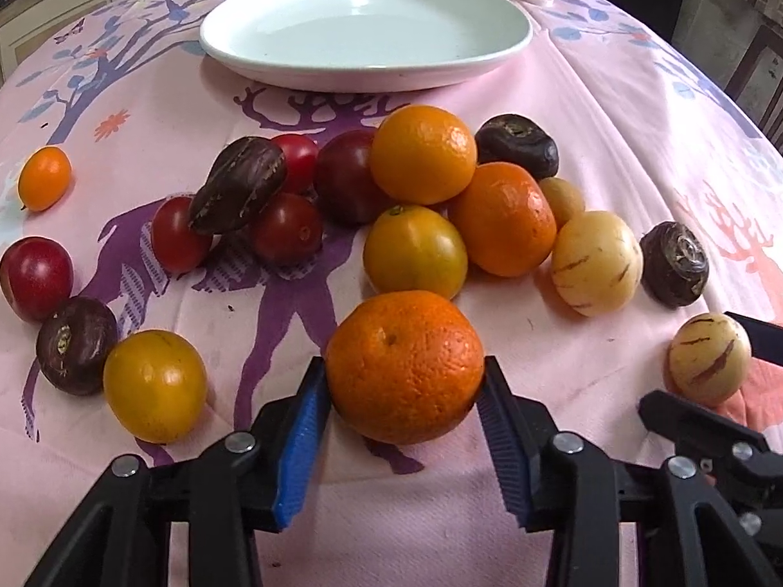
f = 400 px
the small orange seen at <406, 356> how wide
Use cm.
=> 4.3 centimetres
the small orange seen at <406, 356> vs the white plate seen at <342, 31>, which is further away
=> the white plate
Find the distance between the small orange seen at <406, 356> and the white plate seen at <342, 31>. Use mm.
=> 291 millimetres
